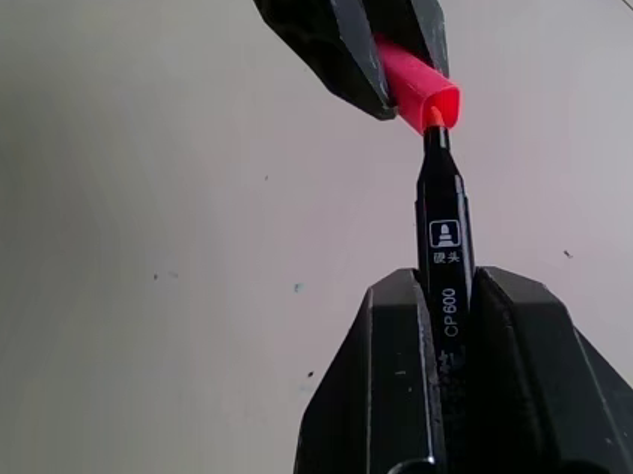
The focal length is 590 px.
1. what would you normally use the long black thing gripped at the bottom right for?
writing or drawing
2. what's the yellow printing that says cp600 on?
the cp600 printing is actually white, and it's on the black marker.
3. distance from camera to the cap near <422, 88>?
The depth is 11.1 centimetres.
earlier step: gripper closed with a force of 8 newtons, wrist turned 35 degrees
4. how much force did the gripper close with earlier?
8 newtons
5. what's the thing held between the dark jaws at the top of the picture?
a pink pen cap
